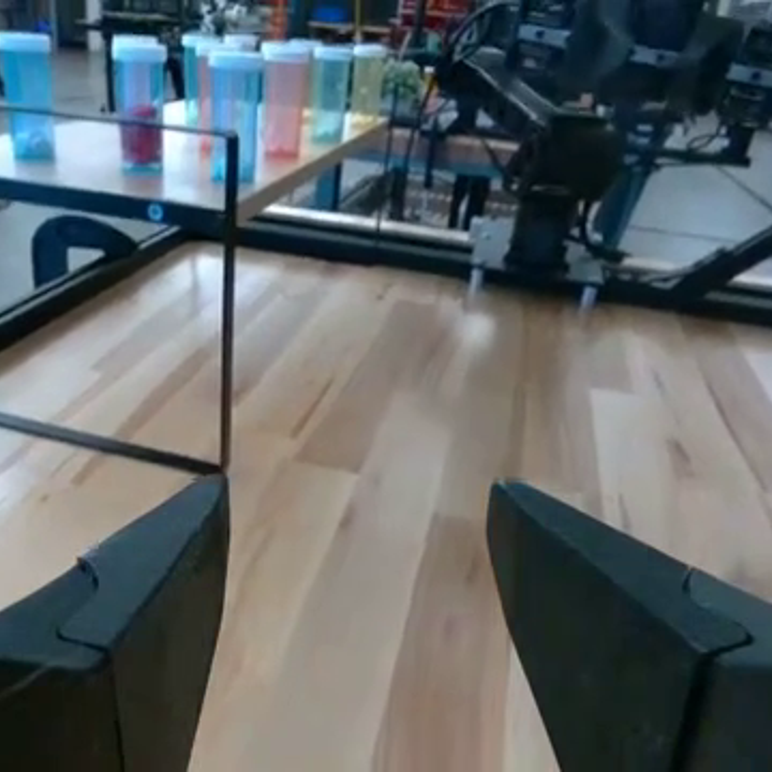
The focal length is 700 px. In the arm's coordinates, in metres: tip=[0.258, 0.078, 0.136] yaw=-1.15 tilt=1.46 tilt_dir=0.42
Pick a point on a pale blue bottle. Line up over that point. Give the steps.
Pale blue bottle: at (20, 46)
Spot straight below the gripper: below the image
Gap right in the image ≈ -0.160 m
Gap up in the image ≈ 0.298 m
Image right, in the arm's axes = (cos(yaw), sin(yaw)) = (cos(-1.15), sin(-1.15)) = (0.408, -0.913)
Image up, in the arm's axes = (-sin(yaw), cos(yaw)) = (0.913, 0.408)
Move = gap right × image right + gap up × image up = -0.160 × (0.408, -0.913) + 0.298 × (0.913, 0.408) = (0.207, 0.268) m
Goal = tip + move = (0.258, 0.078) + (0.207, 0.268) = (0.465, 0.346) m
Length of the move = √(0.207² + 0.268²) = 0.339 m
Lined up before the move (within 0.02 m)? 0.339 ≥ 0.02, so no
